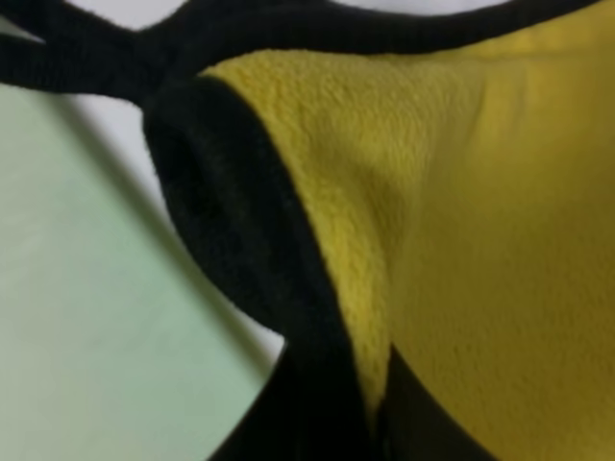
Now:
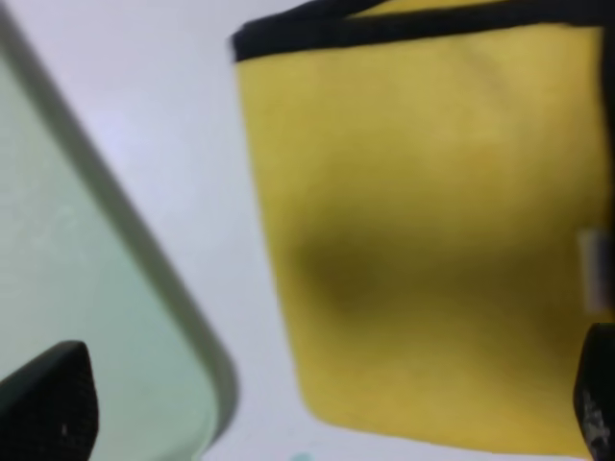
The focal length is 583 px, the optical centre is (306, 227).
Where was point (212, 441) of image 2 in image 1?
out of view
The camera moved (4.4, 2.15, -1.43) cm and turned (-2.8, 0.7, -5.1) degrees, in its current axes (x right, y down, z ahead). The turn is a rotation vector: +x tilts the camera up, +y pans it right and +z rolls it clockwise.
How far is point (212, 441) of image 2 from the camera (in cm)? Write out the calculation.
Match in image 1: out of view, so can't triangulate
Depth ≈ 26.9 cm
